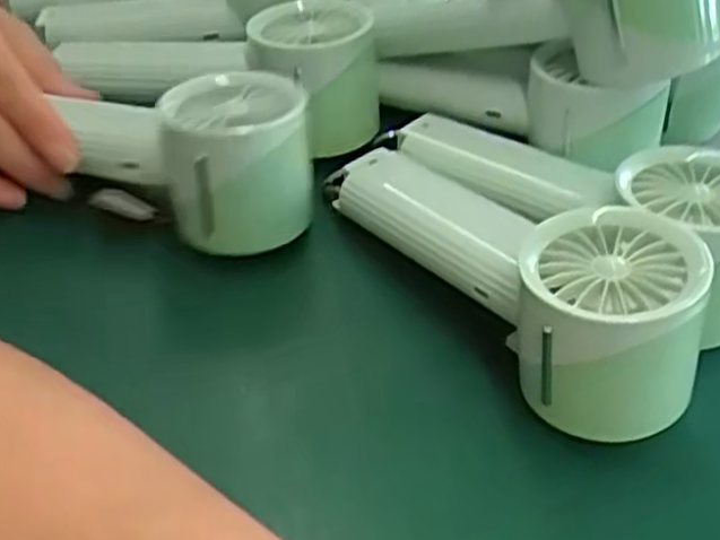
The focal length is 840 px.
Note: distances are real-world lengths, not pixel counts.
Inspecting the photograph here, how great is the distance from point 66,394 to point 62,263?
173 mm

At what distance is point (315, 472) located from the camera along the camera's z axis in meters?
0.408

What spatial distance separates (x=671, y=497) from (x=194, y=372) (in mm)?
230

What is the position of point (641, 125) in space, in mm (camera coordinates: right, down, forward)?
(129, -66, 389)

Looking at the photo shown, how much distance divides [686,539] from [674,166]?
145 millimetres

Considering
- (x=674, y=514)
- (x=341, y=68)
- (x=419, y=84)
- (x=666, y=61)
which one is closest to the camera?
(x=674, y=514)

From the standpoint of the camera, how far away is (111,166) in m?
0.370

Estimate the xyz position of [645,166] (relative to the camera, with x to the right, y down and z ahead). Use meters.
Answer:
(0.117, -0.042, 0.347)

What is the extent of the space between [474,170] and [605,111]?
0.209 feet

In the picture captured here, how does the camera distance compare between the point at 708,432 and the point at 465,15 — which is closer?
the point at 708,432

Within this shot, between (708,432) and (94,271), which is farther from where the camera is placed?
(94,271)

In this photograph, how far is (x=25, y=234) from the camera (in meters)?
0.393

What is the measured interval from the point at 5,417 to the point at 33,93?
0.196m

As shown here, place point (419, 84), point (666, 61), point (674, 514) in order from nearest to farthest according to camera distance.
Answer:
point (674, 514) < point (666, 61) < point (419, 84)

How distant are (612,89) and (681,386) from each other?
0.453 feet

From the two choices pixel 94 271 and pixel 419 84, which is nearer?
pixel 94 271

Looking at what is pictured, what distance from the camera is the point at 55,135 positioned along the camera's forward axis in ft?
1.199

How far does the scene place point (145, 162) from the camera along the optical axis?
357mm

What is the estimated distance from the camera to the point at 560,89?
1.251ft

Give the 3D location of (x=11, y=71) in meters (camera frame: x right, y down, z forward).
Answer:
(-0.157, -0.089, 0.374)

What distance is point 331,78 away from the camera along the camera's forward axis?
386 millimetres

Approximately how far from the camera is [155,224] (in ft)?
1.230

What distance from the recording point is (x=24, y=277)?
1.333 ft
